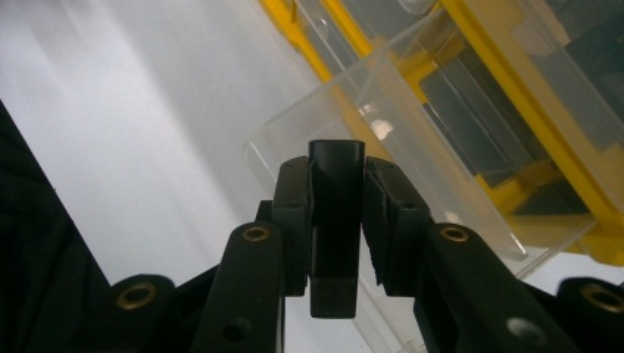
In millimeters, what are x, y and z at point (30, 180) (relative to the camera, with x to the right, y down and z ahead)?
(-331, 5, 374)

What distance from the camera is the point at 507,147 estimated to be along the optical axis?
0.219 metres

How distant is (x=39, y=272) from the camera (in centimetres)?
36.4

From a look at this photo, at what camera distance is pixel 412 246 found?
0.255 feet

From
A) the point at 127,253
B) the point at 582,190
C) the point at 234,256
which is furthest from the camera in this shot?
the point at 127,253

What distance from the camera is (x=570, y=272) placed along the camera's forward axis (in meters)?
0.341

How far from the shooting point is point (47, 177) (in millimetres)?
316

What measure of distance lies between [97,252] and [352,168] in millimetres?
315

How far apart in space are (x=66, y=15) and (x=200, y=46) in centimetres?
14.3

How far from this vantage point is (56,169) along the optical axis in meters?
0.318

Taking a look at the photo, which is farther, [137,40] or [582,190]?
[137,40]

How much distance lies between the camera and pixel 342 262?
0.107m

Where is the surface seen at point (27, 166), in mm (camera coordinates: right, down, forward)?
(-335, -11, 375)

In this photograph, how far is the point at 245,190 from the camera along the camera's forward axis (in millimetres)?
328

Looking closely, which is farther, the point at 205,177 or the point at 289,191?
the point at 205,177

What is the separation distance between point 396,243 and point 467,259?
0.67 inches

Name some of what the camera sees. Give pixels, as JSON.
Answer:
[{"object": "clear drawer", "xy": [411, 133]}]

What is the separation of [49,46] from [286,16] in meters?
0.248
